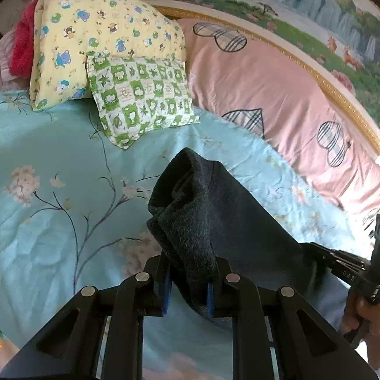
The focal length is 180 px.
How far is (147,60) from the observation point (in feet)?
1.18

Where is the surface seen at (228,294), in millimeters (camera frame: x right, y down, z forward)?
(17, 46, 69)

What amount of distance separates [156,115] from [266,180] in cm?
35.3

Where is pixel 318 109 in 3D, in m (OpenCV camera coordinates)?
(0.482, -0.308, 0.498)

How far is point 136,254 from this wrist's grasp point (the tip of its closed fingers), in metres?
0.09

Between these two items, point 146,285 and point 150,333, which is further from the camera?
point 150,333

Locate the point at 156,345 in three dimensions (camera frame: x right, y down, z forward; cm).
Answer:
(-3.1, 14.8, 12.2)

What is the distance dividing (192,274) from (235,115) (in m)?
0.62

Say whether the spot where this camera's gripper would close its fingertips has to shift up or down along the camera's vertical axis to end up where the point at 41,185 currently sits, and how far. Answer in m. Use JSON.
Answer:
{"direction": "up", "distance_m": 0.048}

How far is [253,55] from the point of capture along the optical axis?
46.2 centimetres

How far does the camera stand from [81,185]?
0.720ft

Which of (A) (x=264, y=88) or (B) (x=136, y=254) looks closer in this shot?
(B) (x=136, y=254)

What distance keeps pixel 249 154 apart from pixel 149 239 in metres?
0.45

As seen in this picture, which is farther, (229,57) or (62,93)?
(229,57)

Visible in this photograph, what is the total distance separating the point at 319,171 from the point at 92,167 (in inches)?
30.70

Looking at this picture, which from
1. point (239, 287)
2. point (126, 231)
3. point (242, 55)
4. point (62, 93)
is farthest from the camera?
point (242, 55)

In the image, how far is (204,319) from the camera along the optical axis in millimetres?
163

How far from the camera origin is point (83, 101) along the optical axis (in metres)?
0.36

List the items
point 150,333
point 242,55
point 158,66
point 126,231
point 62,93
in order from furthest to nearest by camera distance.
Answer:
1. point 242,55
2. point 158,66
3. point 62,93
4. point 126,231
5. point 150,333

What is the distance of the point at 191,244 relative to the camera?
3.52 inches

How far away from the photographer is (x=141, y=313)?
2.32 inches

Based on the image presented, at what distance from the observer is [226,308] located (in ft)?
0.20

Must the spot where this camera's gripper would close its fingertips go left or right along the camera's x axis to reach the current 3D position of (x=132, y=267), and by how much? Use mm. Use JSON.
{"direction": "left", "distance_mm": 60}

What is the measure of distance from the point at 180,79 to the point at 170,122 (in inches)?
5.83

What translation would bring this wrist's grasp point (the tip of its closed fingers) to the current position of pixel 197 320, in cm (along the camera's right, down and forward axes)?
(1.1, 10.2, 3.0)

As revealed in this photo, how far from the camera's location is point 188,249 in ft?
0.29

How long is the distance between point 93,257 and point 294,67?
78.2 centimetres
